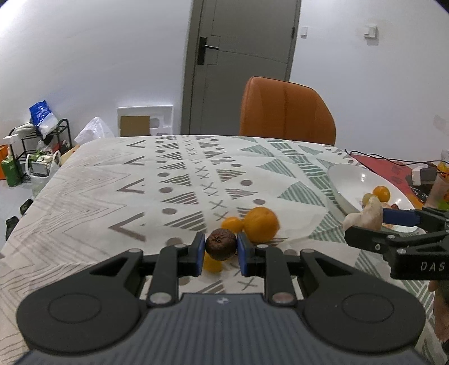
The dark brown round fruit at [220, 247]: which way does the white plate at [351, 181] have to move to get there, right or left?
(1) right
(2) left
(2)
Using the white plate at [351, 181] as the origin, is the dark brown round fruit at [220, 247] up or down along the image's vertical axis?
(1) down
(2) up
(1)
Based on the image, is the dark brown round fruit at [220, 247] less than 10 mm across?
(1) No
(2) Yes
(1)
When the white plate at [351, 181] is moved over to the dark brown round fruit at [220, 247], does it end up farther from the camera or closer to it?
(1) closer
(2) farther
(1)
